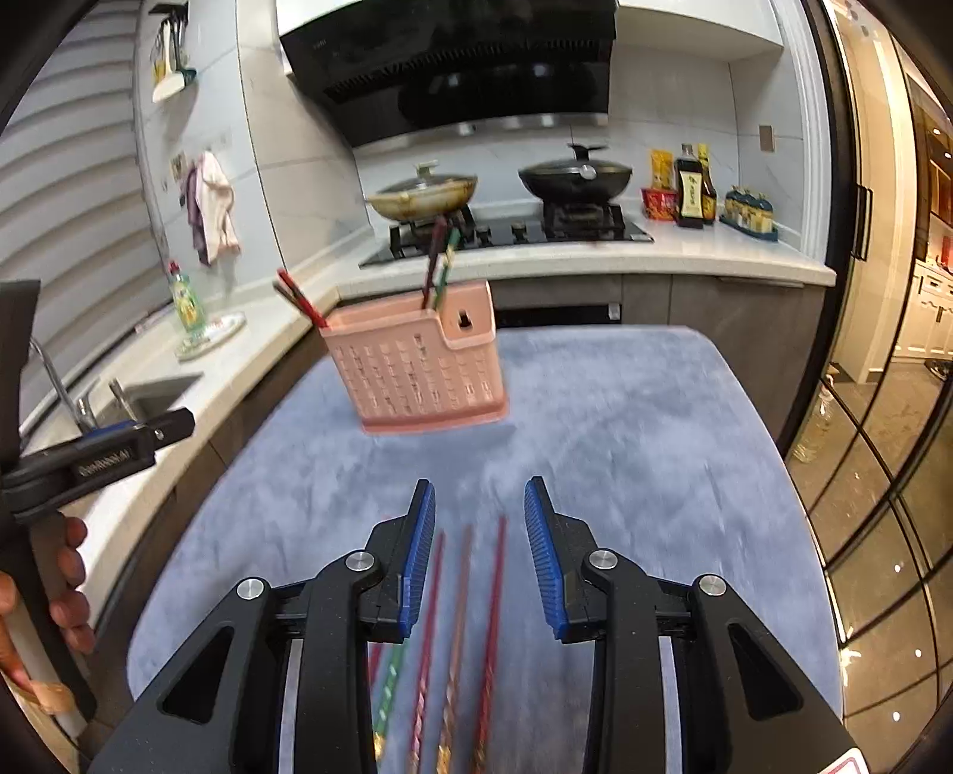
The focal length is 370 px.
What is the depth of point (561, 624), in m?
0.064
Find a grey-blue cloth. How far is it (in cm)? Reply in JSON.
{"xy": [643, 436], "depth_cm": 36.2}
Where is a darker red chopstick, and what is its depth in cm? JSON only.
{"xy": [501, 530], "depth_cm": 30.7}
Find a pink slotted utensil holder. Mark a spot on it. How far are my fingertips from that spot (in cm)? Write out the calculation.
Where the fingertips would meet: at (481, 501), depth ≈ 12.9 cm
Pink slotted utensil holder: at (415, 369), depth ≈ 38.6 cm
Ahead = object depth - fingertip depth = 38.6 - 12.9 = 25.7 cm
Right of the fingertips ≈ -6.8 cm
Down from the fingertips ≈ -6.9 cm
Distance = √(ahead² + right² + down²) = √(25.7² + (-6.8)² + (-6.9)²) = 27.5 cm
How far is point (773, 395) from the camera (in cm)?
84.9
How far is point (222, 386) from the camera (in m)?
0.491
